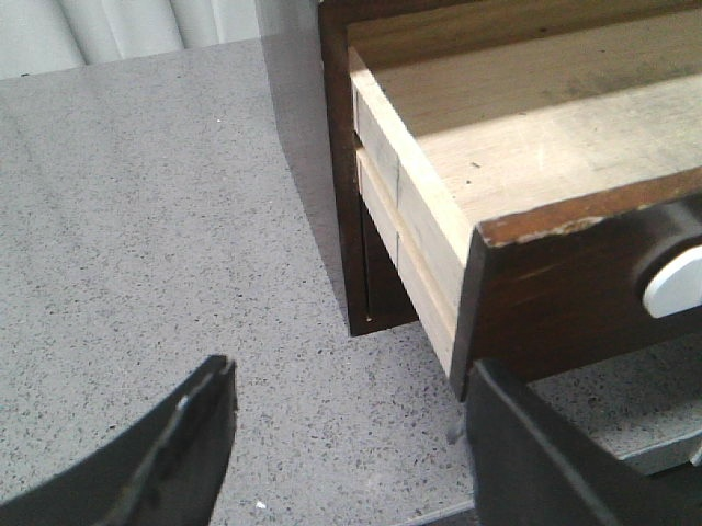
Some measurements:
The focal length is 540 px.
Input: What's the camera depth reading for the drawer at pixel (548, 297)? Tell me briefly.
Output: Somewhere near 152mm.
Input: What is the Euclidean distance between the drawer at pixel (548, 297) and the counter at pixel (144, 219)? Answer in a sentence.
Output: The distance is about 384mm.
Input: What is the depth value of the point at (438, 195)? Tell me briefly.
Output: Close to 171mm.
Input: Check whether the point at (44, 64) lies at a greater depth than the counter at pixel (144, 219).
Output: yes
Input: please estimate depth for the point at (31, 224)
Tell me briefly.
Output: Estimated at 462mm.
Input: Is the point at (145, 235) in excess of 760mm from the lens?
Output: no
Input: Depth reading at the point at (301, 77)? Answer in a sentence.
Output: The depth is 289mm.
